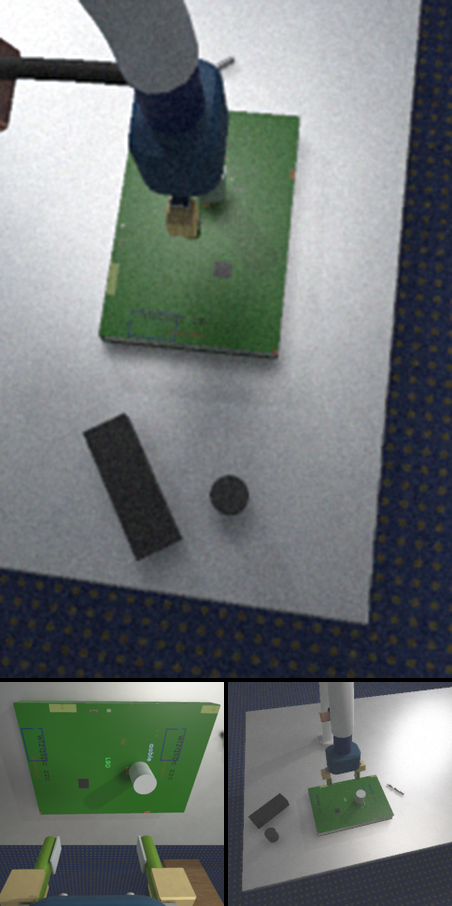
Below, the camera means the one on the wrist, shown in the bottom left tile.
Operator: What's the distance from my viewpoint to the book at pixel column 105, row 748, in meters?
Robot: about 0.243 m
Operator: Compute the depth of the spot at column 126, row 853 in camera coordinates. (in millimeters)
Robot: about 1394 mm
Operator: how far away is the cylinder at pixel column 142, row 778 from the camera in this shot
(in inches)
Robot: about 9.0 in
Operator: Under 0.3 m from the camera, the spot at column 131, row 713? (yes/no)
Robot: yes
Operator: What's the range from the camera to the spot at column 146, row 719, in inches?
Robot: about 8.9 in
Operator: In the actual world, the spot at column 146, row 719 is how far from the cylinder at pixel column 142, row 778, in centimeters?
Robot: about 7.4 cm
